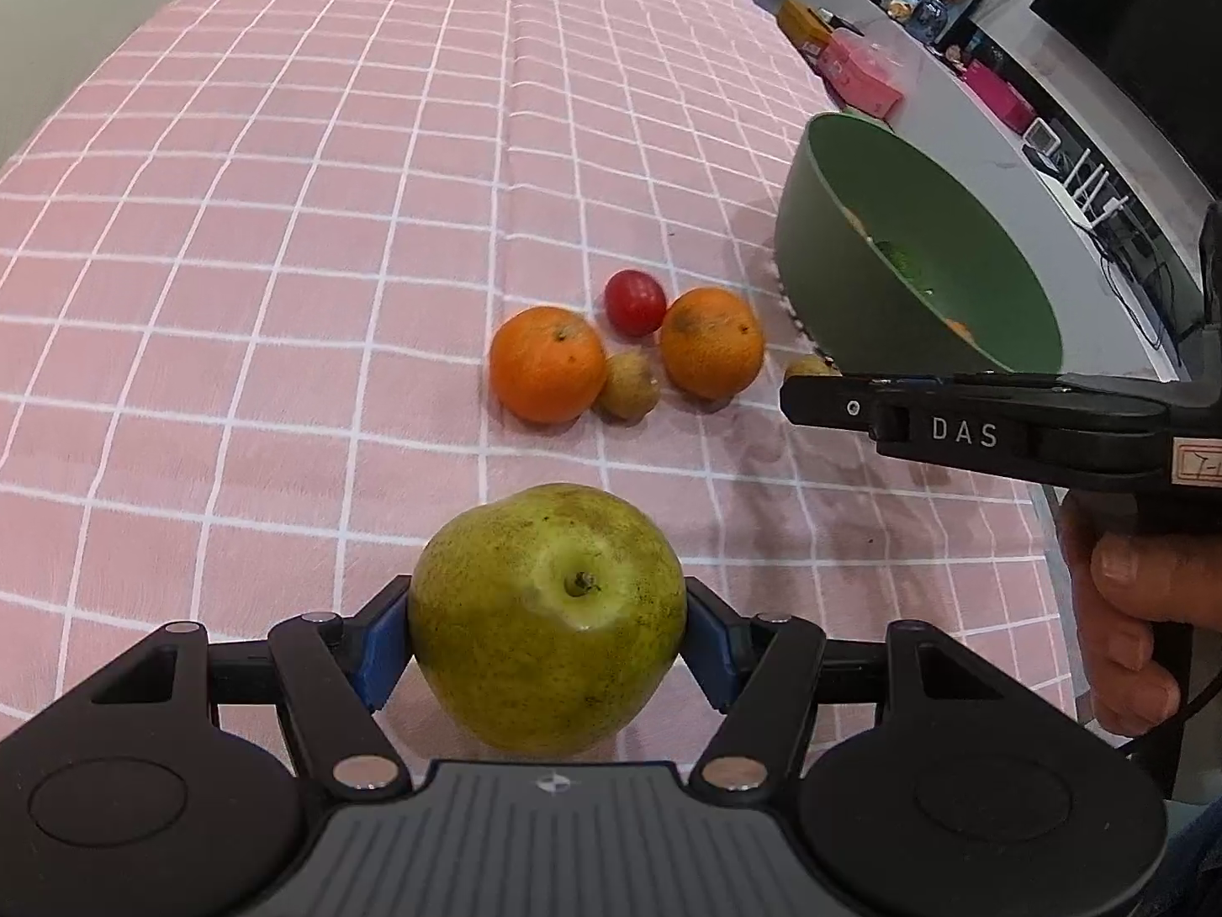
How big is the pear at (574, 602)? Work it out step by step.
Physical size ≈ 5.4 cm
Opposite edges: (431, 686), (670, 547)
Size in pixels = √((670 - 431)² + (686 - 547)²) = 276 px
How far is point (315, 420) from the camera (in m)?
0.217
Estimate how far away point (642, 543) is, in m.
0.116
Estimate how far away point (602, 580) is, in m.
0.109
